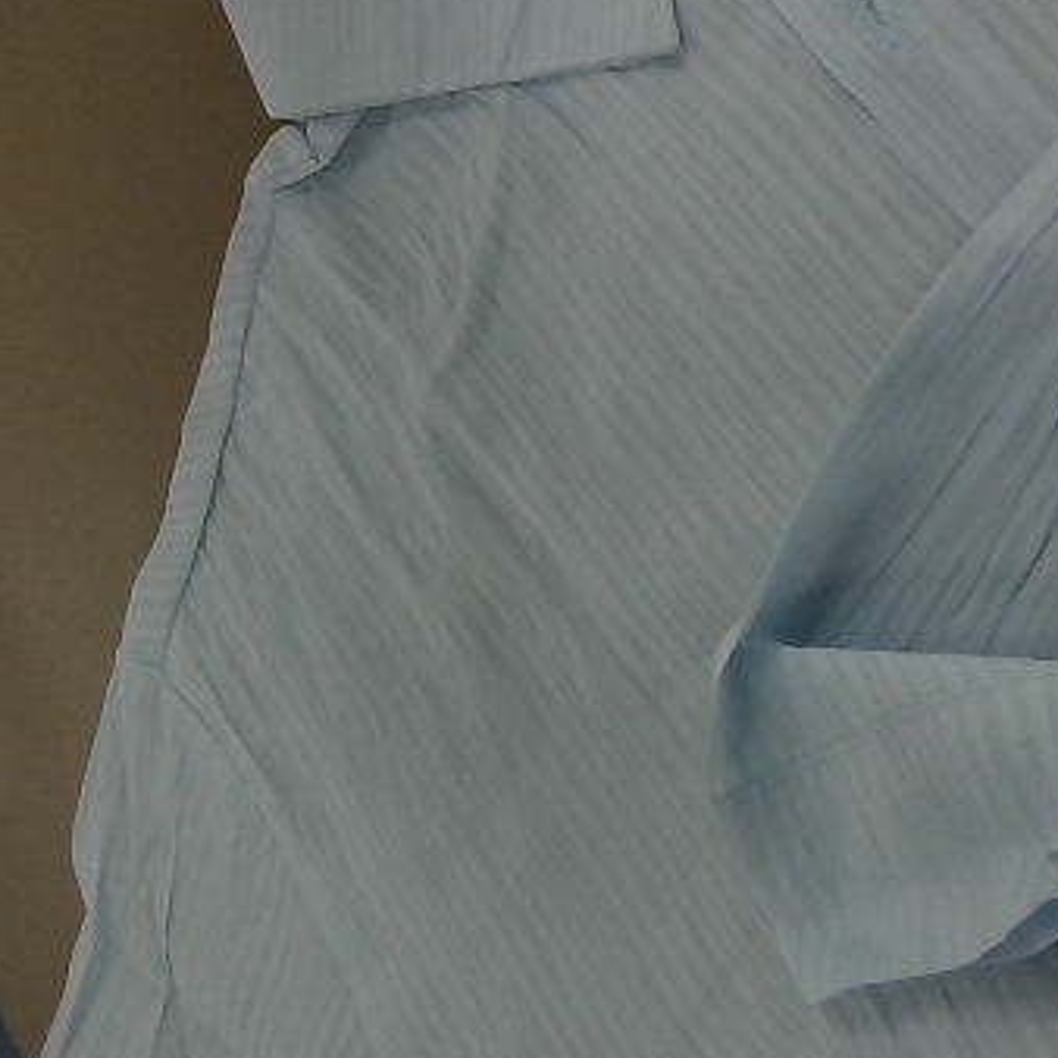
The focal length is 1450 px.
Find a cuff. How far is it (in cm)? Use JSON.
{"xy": [934, 812], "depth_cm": 27.5}
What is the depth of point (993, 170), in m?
0.28
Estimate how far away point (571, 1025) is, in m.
0.34
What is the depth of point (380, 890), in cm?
36.7
